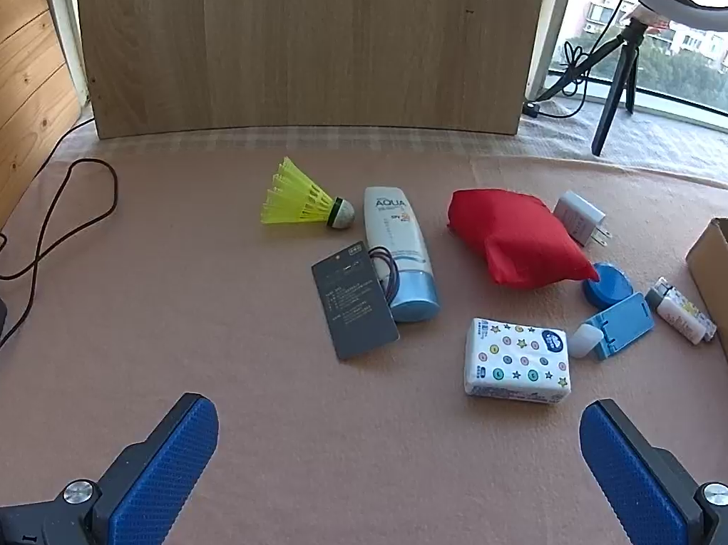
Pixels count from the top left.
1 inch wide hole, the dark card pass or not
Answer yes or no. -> No.
